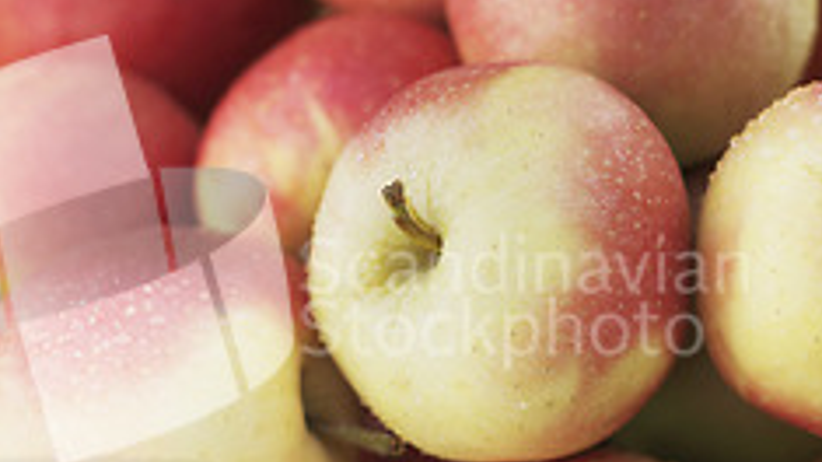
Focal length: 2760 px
* **the yellow-green apple @ 501,260 physical width:** 0.08 metres
